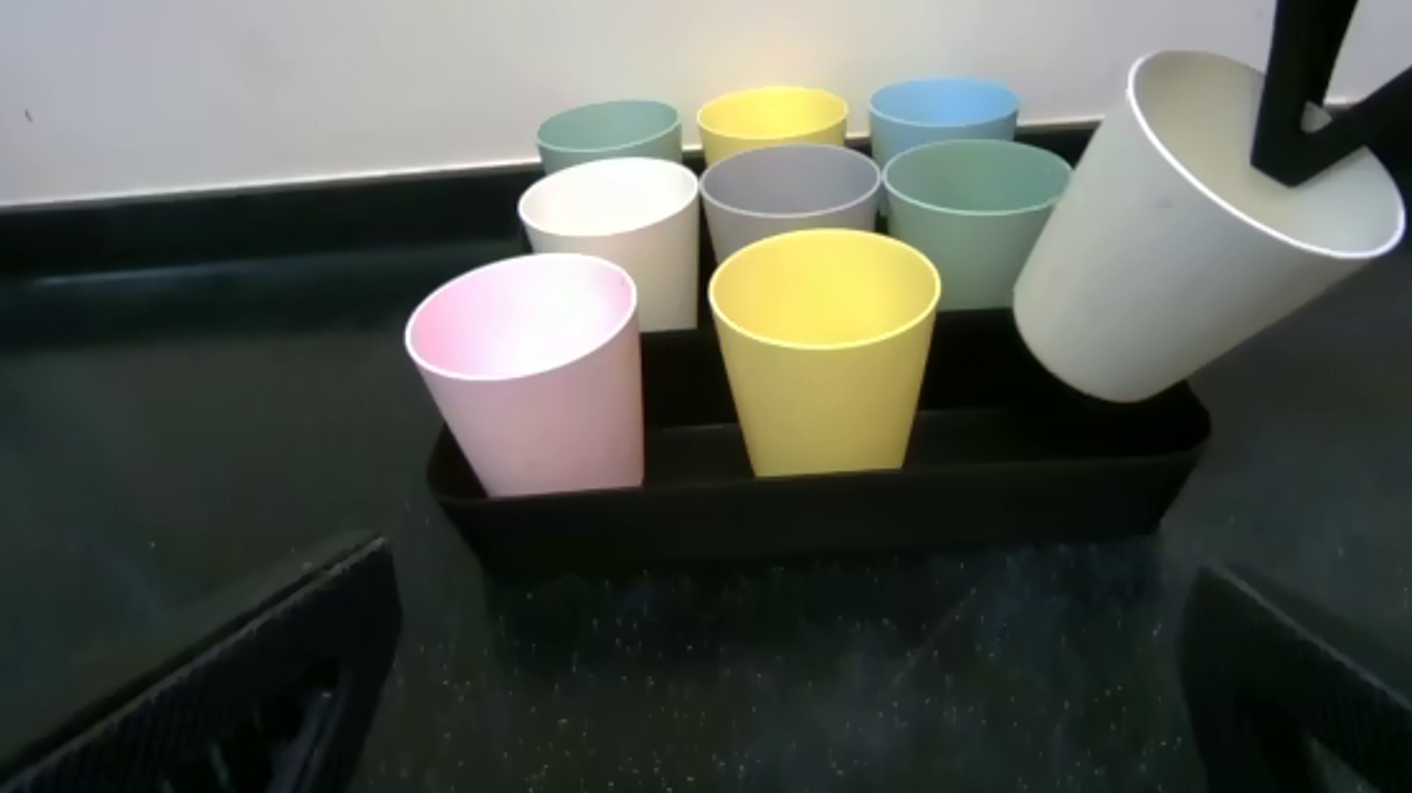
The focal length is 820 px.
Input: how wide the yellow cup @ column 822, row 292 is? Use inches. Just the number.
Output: 2.7
